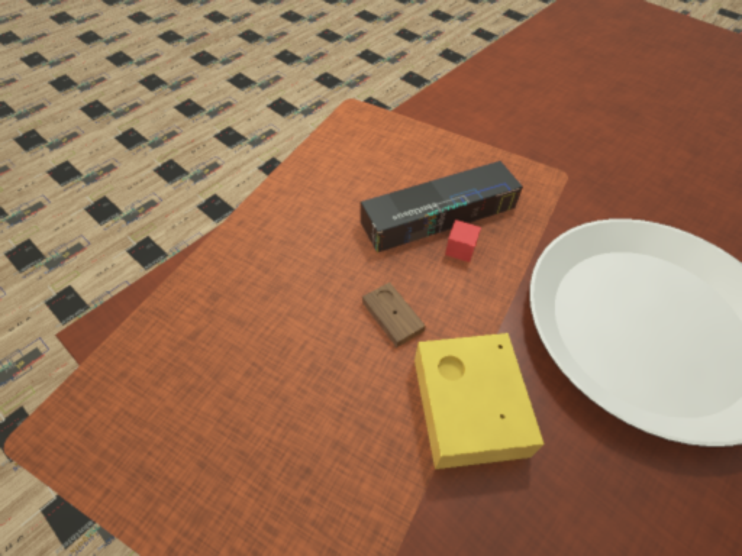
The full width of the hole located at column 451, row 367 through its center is 1.0 inches.
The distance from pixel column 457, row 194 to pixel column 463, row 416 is 11.0 inches.
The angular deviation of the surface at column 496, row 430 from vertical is 90°.
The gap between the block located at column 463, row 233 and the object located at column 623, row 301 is 2.8 inches.
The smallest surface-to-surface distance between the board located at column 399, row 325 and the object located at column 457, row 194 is 2.1 inches.
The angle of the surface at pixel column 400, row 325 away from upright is 90°.
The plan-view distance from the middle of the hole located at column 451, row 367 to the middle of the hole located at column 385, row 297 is 4.5 inches.
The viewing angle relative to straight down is 36°.
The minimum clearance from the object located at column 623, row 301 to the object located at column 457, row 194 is 3.1 inches.
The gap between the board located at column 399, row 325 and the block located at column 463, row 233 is 3.3 inches.
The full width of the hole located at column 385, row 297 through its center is 0.7 inches.
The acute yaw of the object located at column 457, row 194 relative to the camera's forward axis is 66°.
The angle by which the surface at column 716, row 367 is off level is 0°.
